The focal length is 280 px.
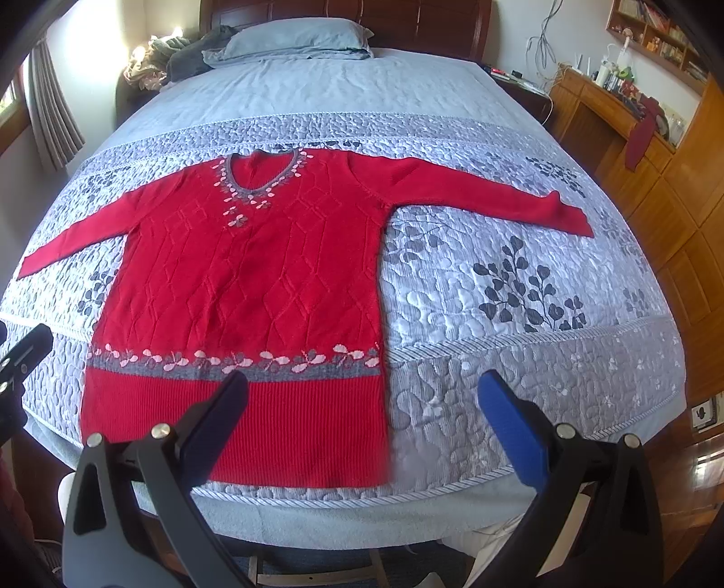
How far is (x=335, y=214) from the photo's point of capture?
1.319ft

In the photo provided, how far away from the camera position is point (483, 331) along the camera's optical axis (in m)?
0.306

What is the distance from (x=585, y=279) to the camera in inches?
13.82

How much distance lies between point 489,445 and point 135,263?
1.780 ft

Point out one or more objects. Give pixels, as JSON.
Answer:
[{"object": "wooden cabinet", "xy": [656, 181]}]

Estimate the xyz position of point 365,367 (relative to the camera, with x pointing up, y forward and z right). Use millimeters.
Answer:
(-70, 274, 2)

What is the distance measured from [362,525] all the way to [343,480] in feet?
0.181

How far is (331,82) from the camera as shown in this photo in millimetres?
749

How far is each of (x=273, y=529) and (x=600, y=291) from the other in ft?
1.848

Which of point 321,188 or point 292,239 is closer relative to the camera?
point 292,239

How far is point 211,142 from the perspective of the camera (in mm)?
534

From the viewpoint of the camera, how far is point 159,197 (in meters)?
0.414

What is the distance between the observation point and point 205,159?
49.7cm

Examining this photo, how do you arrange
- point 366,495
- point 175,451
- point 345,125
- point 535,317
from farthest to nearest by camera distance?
point 345,125 > point 535,317 > point 366,495 > point 175,451

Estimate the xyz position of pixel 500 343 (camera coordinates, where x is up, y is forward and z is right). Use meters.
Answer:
(-0.054, 0.299, 0.163)

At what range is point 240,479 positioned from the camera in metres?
0.211

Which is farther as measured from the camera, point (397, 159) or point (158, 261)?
point (397, 159)

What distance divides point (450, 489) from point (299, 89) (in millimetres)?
1058
